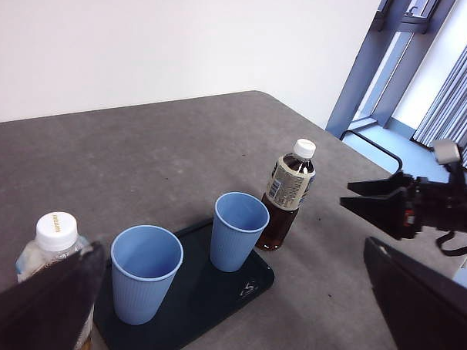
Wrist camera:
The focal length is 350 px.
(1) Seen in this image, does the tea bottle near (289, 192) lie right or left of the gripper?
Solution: Right.
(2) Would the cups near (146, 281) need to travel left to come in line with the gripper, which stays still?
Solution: No.
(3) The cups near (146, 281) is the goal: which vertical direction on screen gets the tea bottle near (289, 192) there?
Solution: Down.
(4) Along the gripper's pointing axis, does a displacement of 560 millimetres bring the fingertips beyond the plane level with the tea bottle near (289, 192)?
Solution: Yes.
